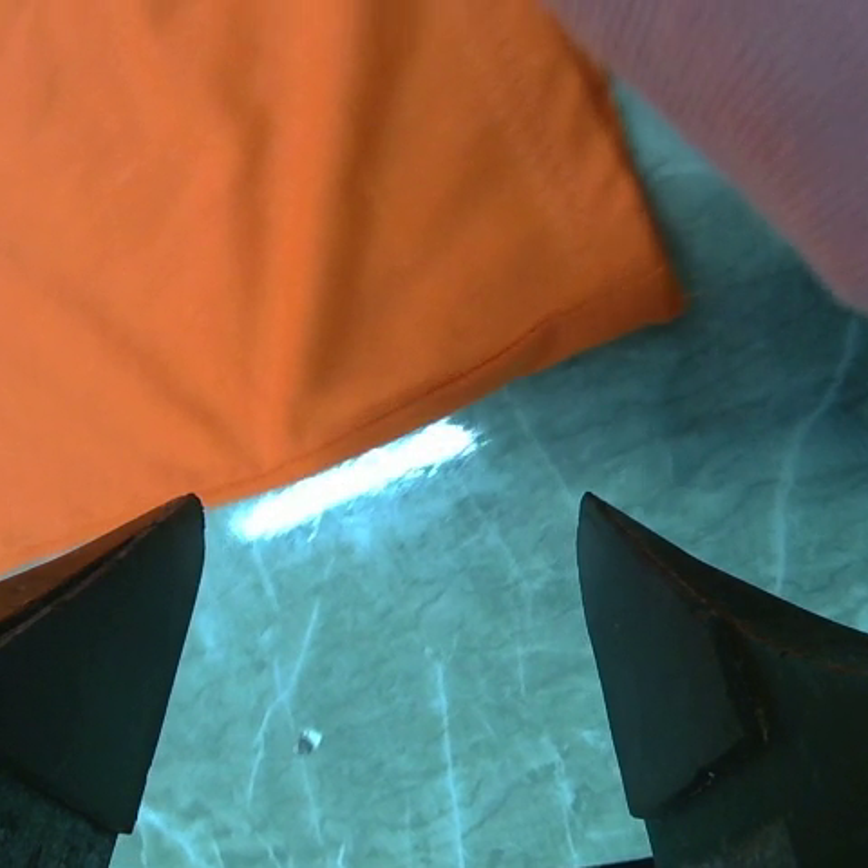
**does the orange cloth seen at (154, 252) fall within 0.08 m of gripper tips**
no

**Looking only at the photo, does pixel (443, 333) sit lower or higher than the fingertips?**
higher

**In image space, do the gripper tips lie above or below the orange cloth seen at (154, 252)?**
below

